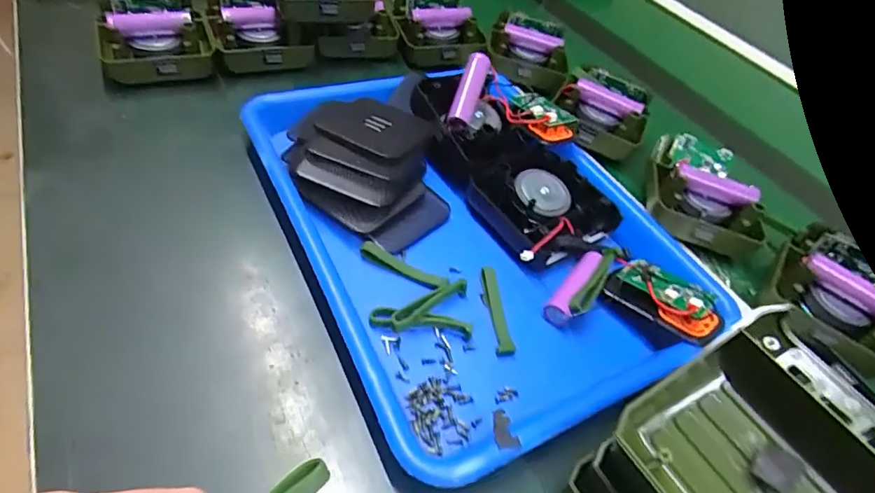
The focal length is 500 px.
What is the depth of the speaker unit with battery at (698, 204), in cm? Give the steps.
Edges: (689, 134), (690, 246)
True size ≈ 9.4 cm
Apparent size = √((690 − 689)² + (246 − 134)²) = 112 px
Distance = focal length × true size / apparent size = 500 × 9.4 / 112 = 42.0 cm
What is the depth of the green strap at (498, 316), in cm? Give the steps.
Edges: (484, 266), (507, 355)
True size ≈ 6.0 cm
Apparent size = √((507 − 484)² + (355 − 266)²) = 92 px
Distance = focal length × true size / apparent size = 500 × 6.0 / 92 = 32.6 cm
